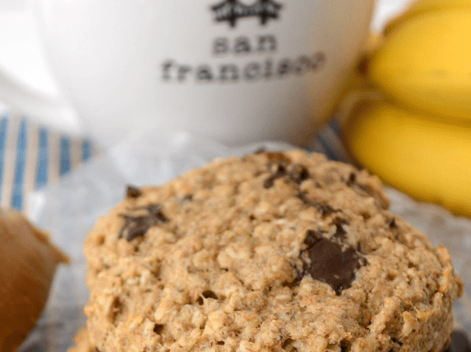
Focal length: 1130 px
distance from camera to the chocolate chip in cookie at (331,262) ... 24.0 centimetres
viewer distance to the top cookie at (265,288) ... 23.7 centimetres
